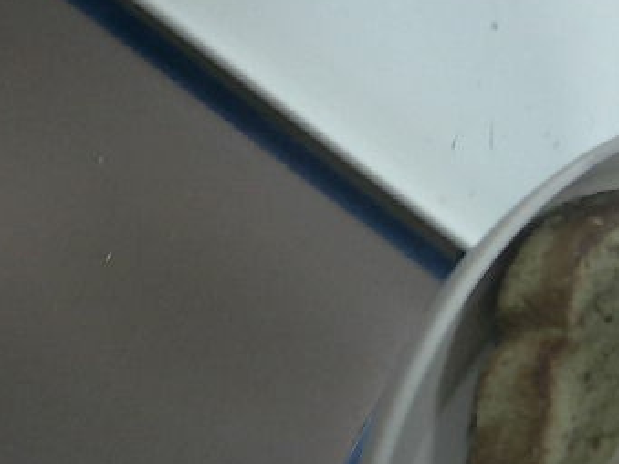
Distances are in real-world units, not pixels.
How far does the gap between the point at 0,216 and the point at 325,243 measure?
112 mm

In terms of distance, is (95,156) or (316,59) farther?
(316,59)

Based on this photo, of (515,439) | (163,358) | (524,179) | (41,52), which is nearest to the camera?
(515,439)

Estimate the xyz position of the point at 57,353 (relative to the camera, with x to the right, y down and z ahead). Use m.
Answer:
(-0.079, 0.038, 0.267)

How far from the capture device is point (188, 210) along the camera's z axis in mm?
282

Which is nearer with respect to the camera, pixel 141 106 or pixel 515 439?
pixel 515 439

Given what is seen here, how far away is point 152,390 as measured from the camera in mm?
282

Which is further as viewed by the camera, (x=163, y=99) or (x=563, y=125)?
(x=563, y=125)

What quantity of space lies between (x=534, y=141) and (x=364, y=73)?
0.082m

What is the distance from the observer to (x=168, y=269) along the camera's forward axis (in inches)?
11.04

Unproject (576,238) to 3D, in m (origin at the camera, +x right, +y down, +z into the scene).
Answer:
(0.054, 0.001, 0.174)

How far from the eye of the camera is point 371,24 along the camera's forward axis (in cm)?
30.3

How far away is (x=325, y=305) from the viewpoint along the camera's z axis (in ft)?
1.011

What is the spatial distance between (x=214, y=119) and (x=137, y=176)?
1.27 inches

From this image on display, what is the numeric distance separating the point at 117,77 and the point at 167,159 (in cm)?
3.1

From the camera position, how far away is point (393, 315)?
0.321m

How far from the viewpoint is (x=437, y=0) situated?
1.033ft

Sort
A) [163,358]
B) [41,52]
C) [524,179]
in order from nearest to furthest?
[41,52] < [163,358] < [524,179]

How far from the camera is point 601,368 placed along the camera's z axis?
175mm

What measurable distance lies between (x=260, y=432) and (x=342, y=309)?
0.052 m

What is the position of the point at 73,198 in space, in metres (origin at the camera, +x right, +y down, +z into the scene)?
(-0.074, -0.011, 0.264)

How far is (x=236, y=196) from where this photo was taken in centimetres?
28.8

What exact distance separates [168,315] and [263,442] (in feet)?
0.194
